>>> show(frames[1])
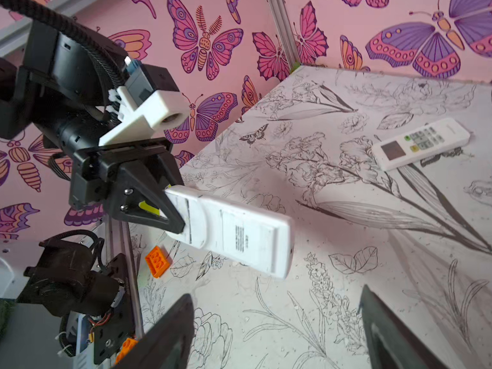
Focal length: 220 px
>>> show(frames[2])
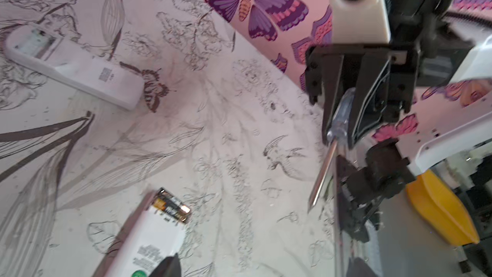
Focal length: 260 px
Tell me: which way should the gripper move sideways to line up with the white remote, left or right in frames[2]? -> left
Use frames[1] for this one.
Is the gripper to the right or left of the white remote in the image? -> left
